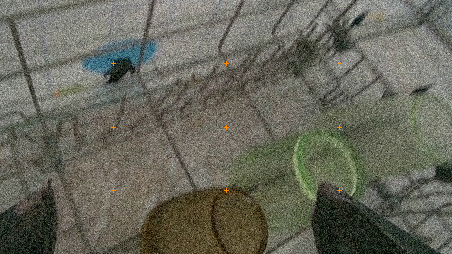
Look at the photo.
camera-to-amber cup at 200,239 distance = 20.8 cm
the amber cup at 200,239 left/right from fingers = right by 1.0 cm
